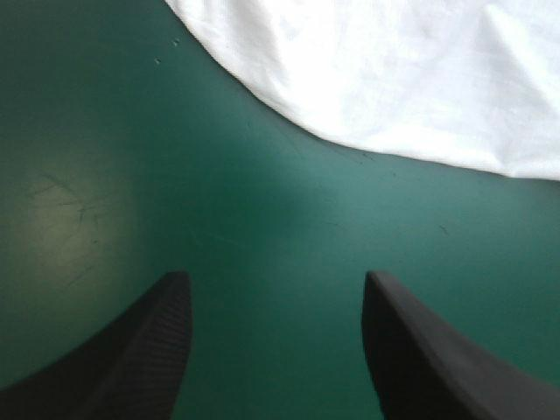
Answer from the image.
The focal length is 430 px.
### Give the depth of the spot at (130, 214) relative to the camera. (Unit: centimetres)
24.1 centimetres

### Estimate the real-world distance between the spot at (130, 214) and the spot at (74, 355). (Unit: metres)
0.170 metres

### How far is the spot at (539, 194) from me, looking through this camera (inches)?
9.7 inches

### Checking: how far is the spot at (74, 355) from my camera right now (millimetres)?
77 millimetres

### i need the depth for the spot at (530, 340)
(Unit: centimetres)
25.6 centimetres

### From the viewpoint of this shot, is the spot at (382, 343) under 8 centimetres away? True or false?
false

